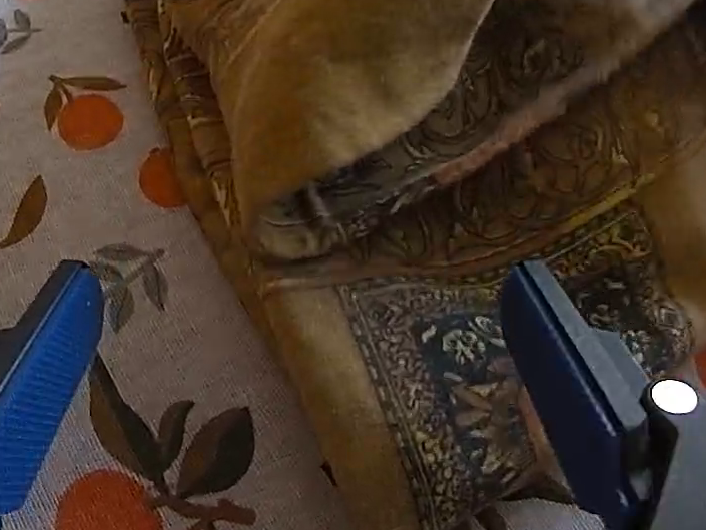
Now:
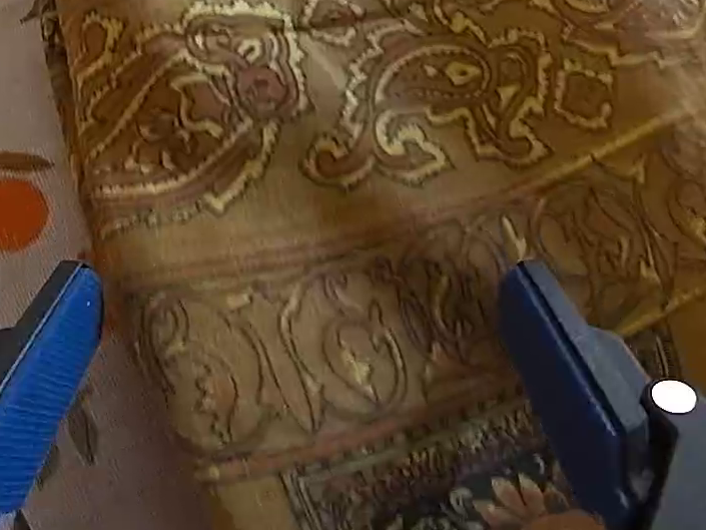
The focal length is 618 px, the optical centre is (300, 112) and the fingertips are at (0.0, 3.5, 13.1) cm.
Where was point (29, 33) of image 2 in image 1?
out of view
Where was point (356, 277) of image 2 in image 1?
[392, 173]
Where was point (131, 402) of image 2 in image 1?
[197, 260]
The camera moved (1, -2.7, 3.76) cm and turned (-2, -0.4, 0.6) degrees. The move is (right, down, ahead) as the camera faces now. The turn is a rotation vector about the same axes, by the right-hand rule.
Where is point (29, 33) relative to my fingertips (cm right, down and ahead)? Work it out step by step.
Match in image 1: out of view, so can't triangulate
Depth by eye ≈ 17.2 cm
Right of the camera ≈ -8.2 cm
Down from the camera ≈ -2.4 cm
From the fingertips = (right, down, depth) - fingertips = (-8.2, -2.4, 17.2) - (0.0, 3.5, 13.1) = (-8.2, -5.9, 4.1) cm
Would closing now pinch that exact spot? no
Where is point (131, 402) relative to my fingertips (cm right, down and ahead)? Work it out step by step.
Match in image 1: (197, 260)
Lens distortion: too large to triangulate
Depth by eye ≈ 11.2 cm
Right of the camera ≈ -3.4 cm
Down from the camera ≈ 5.9 cm
From the fingertips = (right, down, depth) - fingertips = (-3.4, 5.9, 11.2) - (0.0, 3.5, 13.1) = (-3.4, 2.4, -1.9) cm
Would closing now pinch that exact spot? no
